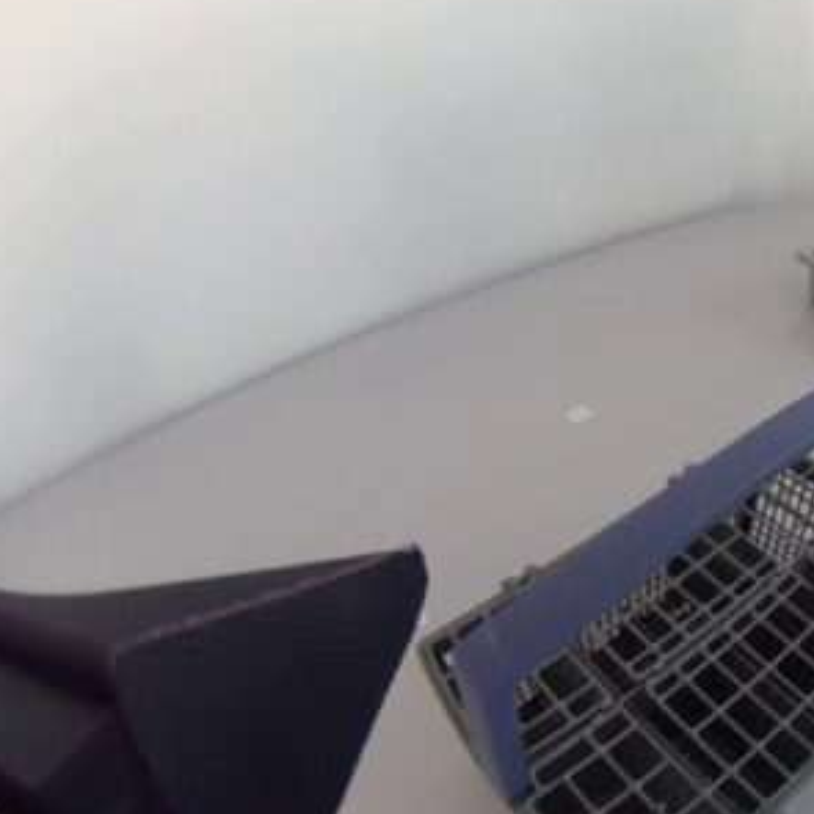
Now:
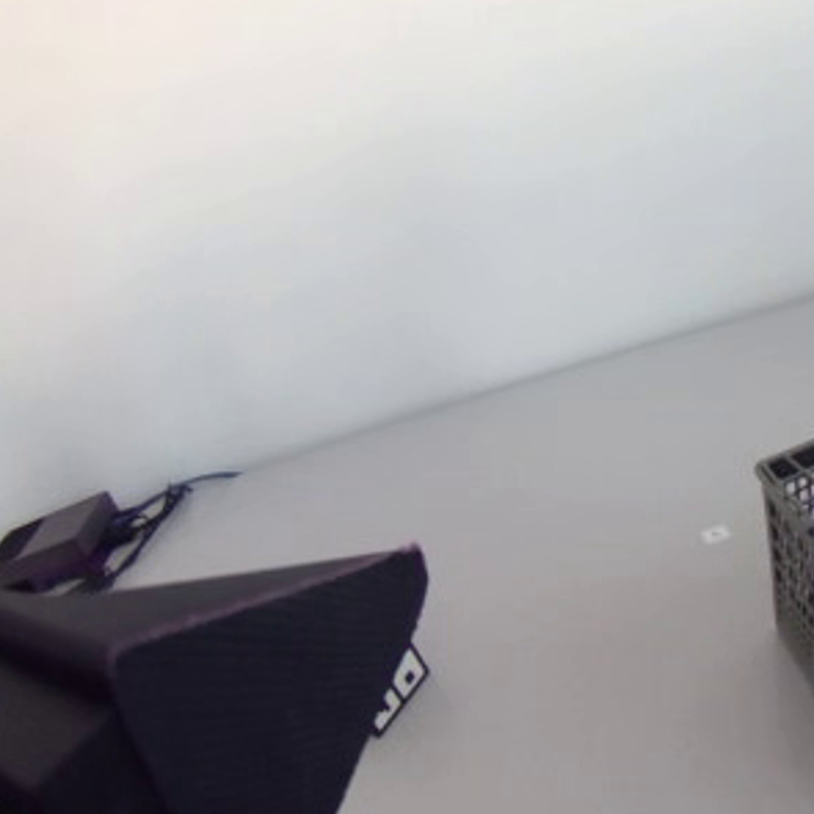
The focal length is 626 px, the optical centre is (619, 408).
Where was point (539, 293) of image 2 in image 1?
[228, 298]
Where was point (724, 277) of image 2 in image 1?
[433, 257]
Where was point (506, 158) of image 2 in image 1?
[184, 149]
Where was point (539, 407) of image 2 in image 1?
[236, 435]
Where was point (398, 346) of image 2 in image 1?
[90, 375]
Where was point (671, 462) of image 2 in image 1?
[368, 518]
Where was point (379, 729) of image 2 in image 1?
out of view
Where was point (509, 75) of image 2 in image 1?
[188, 50]
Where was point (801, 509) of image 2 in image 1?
[471, 718]
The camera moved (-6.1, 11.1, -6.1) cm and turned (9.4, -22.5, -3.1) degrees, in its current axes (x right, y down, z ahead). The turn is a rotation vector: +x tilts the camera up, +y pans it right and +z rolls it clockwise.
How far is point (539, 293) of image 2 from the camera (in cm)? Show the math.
Same point in image 1: (228, 298)
Lens distortion: too large to triangulate
Depth by eye ~ 74.2 cm
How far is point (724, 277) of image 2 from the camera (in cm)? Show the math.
Same point in image 1: (433, 257)
Lens distortion: too large to triangulate
Depth by eye ~ 79.7 cm
